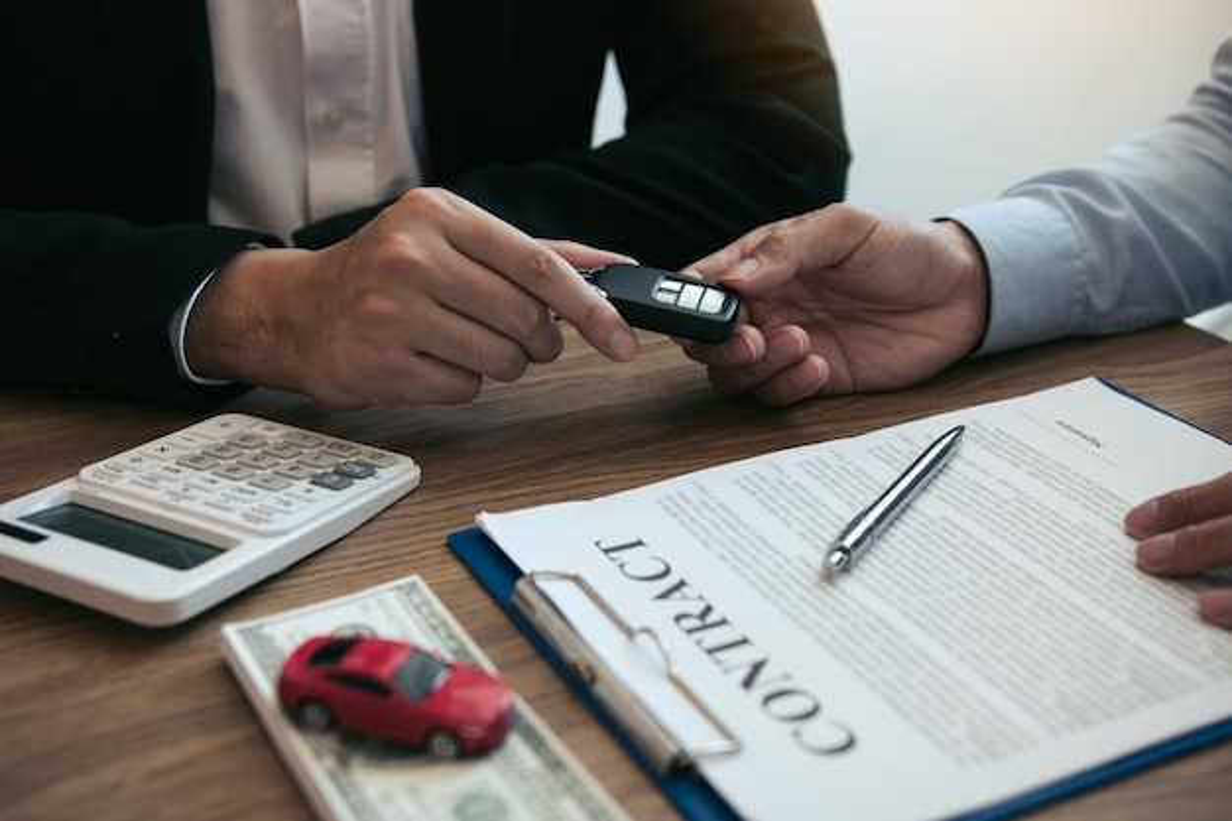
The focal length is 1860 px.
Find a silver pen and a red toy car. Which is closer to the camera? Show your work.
Silver pen: at (888, 505), depth: about 73.8 cm
Red toy car: at (396, 694), depth: about 60.5 cm
Compare the depths: 60.5 < 73.8
Closer to the camera: red toy car
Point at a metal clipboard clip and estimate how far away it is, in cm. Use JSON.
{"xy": [611, 682], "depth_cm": 63.8}
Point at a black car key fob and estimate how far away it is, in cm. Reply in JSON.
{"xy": [668, 302], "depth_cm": 81.3}
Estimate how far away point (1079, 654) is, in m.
0.663
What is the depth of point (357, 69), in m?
1.059
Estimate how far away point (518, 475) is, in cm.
79.0
